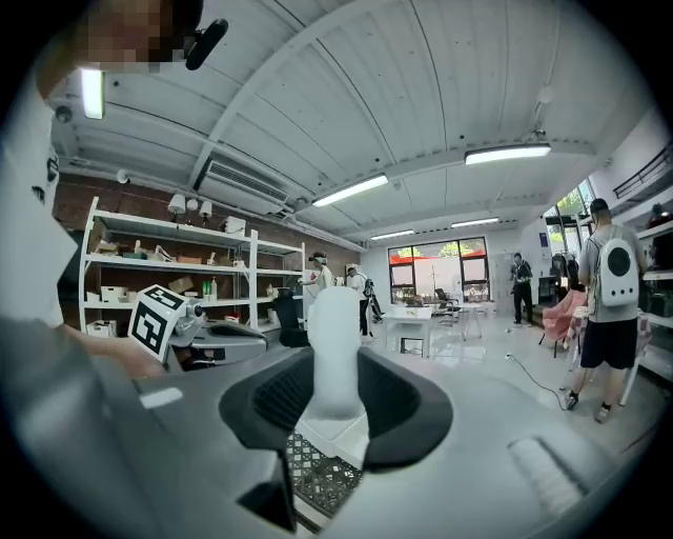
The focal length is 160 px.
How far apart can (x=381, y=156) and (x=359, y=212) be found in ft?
5.72

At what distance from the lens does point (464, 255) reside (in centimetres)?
440.0

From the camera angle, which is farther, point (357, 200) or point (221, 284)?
point (357, 200)

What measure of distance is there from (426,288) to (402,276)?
38.01 inches

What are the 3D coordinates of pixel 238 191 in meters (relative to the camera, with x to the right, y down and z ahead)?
(-1.384, -1.104, 1.902)

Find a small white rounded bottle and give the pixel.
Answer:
(337, 342)

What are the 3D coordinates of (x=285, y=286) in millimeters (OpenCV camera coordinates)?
(-1012, 357, 3074)

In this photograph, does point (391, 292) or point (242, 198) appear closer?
point (242, 198)

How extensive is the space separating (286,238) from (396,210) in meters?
2.60

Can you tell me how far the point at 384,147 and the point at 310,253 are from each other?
2820mm

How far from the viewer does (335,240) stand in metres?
4.45

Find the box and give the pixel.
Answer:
[331, 435]

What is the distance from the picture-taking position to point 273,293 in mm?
2346

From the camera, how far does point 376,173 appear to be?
2153mm

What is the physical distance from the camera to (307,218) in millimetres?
3825

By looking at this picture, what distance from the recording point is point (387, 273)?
219.61 inches

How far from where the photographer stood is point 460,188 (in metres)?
2.37

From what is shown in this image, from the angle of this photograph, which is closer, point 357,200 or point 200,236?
point 200,236

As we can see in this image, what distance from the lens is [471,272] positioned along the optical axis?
4254 millimetres
